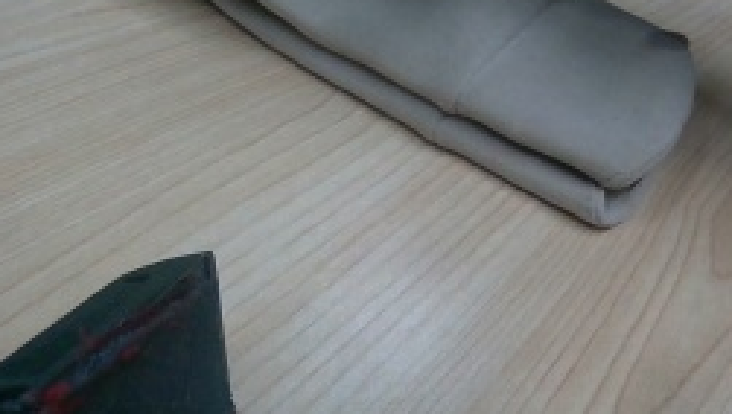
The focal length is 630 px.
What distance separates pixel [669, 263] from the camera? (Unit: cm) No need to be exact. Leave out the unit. 16
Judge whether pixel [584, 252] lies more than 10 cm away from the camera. yes
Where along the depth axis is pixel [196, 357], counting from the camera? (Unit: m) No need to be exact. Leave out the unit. 0.08
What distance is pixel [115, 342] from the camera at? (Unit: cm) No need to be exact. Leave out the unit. 7
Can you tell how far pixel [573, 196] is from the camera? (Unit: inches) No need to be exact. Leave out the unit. 7
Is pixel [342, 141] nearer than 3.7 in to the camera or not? no
